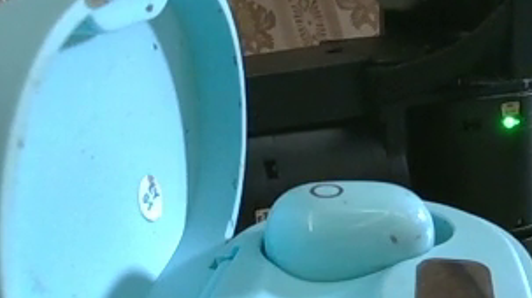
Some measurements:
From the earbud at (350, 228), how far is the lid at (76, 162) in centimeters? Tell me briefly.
Around 4 cm.
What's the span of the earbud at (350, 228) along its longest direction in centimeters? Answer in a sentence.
It comes to about 2 cm.
